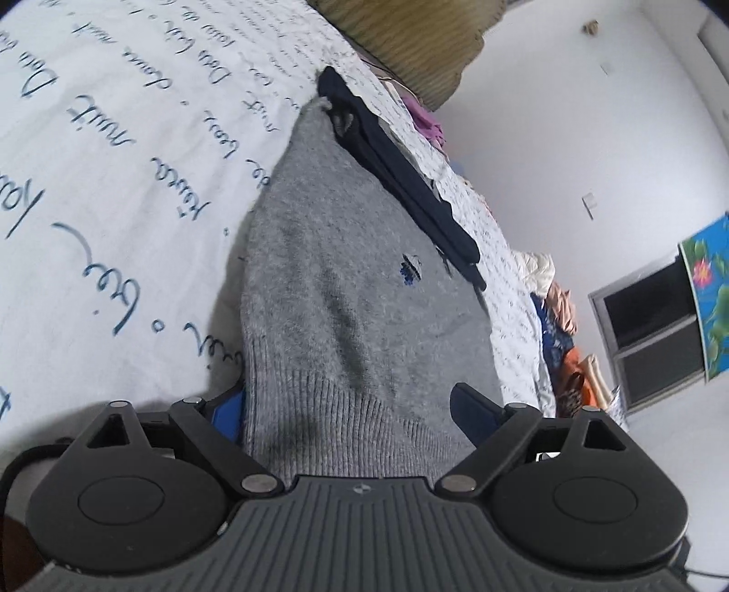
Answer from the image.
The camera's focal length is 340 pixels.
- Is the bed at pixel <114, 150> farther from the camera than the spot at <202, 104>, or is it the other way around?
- The spot at <202, 104>
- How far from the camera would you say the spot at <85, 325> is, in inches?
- About 3.6 in
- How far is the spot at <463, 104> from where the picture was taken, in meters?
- About 2.049 m
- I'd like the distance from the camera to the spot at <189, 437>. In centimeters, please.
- About 7.3 cm
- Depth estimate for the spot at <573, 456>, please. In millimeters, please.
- About 62 mm
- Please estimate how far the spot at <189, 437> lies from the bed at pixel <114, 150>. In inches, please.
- About 5.5 in
